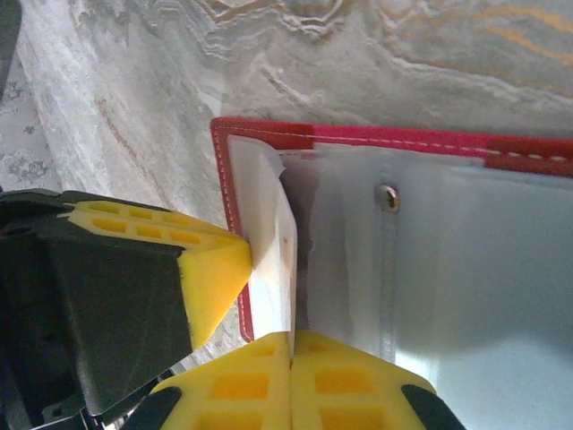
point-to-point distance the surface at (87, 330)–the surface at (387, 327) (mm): 85
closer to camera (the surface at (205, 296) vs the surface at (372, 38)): surface at (372, 38)
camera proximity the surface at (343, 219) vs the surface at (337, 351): surface at (337, 351)
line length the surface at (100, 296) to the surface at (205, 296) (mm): 31
